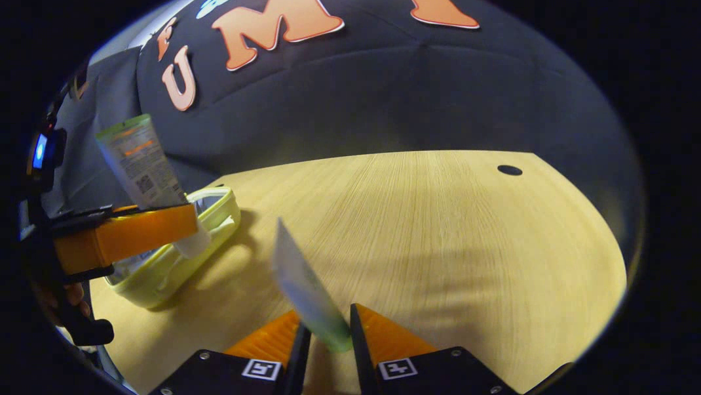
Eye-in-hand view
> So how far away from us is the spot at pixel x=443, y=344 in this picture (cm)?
Its depth is about 12.2 cm.
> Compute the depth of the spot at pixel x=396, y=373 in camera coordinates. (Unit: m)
0.056 m.
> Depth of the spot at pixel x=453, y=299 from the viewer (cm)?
About 16.2 cm.
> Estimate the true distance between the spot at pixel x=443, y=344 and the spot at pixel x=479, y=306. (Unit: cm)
Roughly 5.4 cm.
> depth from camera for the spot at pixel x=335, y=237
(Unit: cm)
27.8 cm, roughly.
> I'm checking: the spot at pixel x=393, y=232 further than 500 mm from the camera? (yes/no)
No
